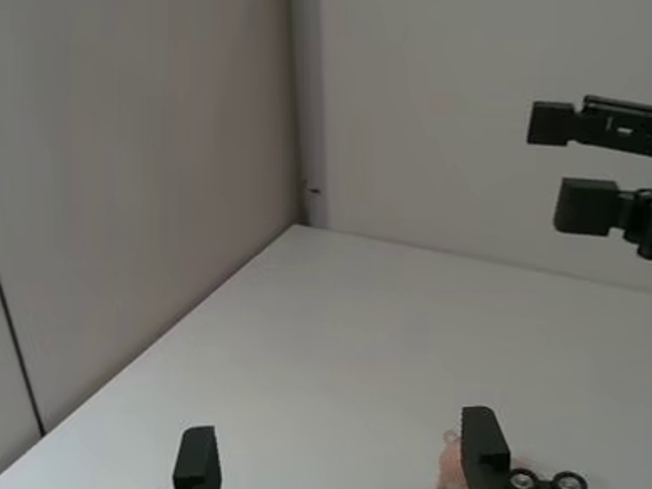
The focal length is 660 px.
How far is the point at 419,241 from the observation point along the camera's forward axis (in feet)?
2.573

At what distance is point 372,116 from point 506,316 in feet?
0.864

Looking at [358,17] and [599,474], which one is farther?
[358,17]

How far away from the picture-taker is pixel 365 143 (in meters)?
0.762

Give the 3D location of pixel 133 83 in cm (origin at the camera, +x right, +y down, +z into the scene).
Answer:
(-16.4, -13.8, 55.7)

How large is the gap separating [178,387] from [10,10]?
0.324 metres

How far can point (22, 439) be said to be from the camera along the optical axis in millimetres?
510

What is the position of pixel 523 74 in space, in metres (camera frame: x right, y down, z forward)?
(0.195, -0.168, 0.651)

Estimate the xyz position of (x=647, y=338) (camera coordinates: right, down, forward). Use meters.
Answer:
(0.299, 0.087, 0.619)

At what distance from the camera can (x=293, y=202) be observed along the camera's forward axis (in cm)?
85.8

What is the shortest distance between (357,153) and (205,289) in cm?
23.4

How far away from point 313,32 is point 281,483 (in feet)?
1.586

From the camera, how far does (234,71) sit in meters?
0.686

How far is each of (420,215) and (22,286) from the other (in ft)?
1.445

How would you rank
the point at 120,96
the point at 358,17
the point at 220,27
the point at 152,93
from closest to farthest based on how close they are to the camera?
the point at 120,96
the point at 152,93
the point at 220,27
the point at 358,17

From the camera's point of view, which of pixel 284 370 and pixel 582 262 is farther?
pixel 582 262

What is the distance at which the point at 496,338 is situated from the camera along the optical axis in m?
0.630

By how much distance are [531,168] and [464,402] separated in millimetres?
268

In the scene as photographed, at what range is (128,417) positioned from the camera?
0.539 m

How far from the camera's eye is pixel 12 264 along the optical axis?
47.6 cm

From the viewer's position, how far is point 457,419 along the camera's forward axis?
536 mm

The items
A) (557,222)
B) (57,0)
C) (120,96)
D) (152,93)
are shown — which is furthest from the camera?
(152,93)

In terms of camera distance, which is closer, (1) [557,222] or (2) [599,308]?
(1) [557,222]
